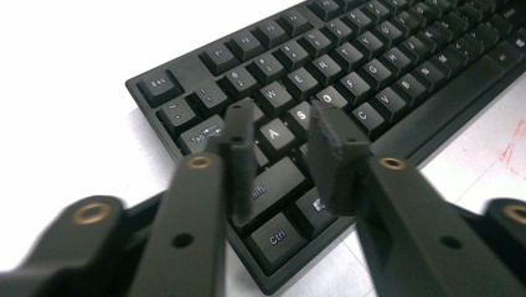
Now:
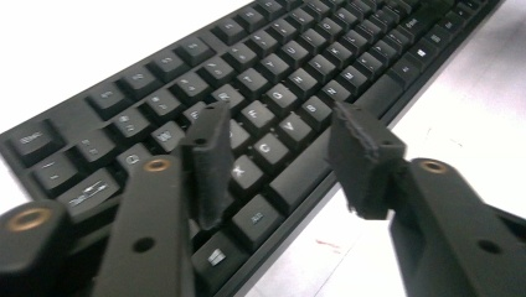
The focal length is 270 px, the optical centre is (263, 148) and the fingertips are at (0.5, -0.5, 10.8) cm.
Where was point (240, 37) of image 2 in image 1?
[336, 14]
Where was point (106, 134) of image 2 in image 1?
[218, 86]
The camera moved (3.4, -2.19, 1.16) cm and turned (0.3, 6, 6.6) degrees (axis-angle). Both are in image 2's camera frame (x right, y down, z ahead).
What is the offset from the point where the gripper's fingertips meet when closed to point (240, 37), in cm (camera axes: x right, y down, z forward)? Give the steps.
In image 1: (336, 14)
Lens distortion: small
Corrected for the turn = (336, 14) rotated by (-0.3, -6, -6.6) degrees = (291, 13)
Disparity in x = 291 - 240 = 51 px
Pixels from centre = 291 - 263 = 28 px
Depth = (focal length × move right - pixels from centre × move ahead) / disparity = (270 × 3.4 - 28 × 1.16) / 51 = (918 - 32.48) / 51 = 885.52 / 51 = 17.4 cm
Right of the camera = (x - centre x) × depth / focal length = (240 - 263) × 17.4 / 270 = -1.5 cm
Down from the camera = (y - centre y) × depth / focal length = (37 - 148) × 17.4 / 270 = -7.2 cm
Offset = (right, down, depth) - fingertips = (-1.5, -7.2, 17.4) - (0.5, -0.5, 10.8) = (-2.0, -6.7, 6.6) cm
Would the fingertips close on that exact spot? no
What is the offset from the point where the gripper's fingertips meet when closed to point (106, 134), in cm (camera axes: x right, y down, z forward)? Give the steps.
In image 1: (218, 86)
Lens distortion: small
Corrected for the turn = (218, 86) rotated by (-0.3, -6, -6.6) degrees = (181, 93)
Disparity in x = 181 - 106 = 75 px
Pixels from centre = 181 - 263 = -82 px
Depth = (focal length × move right - pixels from centre × move ahead) / disparity = (270 × 3.4 - (-82) × 1.16) / 75 = (918 - (-95.12)) / 75 = 1013.12 / 75 = 13.5 cm
Right of the camera = (x - centre x) × depth / focal length = (106 - 263) × 13.5 / 270 = -7.8 cm
Down from the camera = (y - centre y) × depth / focal length = (134 - 148) × 13.5 / 270 = -0.7 cm
Offset = (right, down, depth) - fingertips = (-7.8, -0.7, 13.5) - (0.5, -0.5, 10.8) = (-8.3, -0.2, 2.7) cm
Would the fingertips close on that exact spot? no
